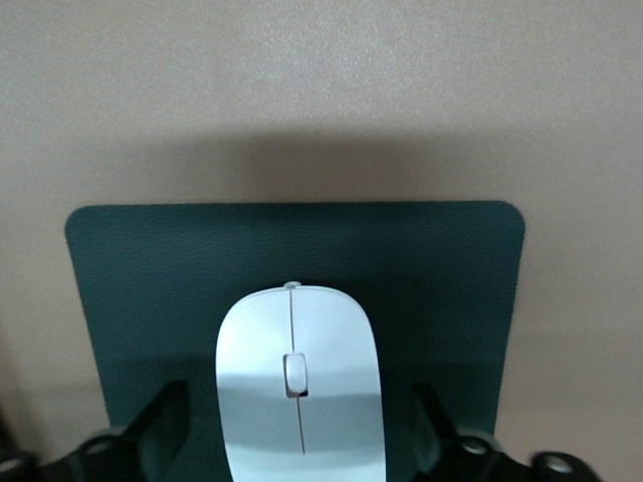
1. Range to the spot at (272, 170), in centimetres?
~13.2 cm.
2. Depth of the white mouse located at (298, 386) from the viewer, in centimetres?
~13.5 cm.
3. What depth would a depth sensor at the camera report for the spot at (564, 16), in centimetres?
~11.7 cm.
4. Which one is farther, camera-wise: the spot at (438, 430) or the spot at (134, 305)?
The spot at (134, 305).
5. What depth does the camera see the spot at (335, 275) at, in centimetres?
~14.3 cm.
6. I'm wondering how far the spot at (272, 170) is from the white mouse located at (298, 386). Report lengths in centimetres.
~7.5 cm.
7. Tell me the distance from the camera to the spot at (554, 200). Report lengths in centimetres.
~13.5 cm.
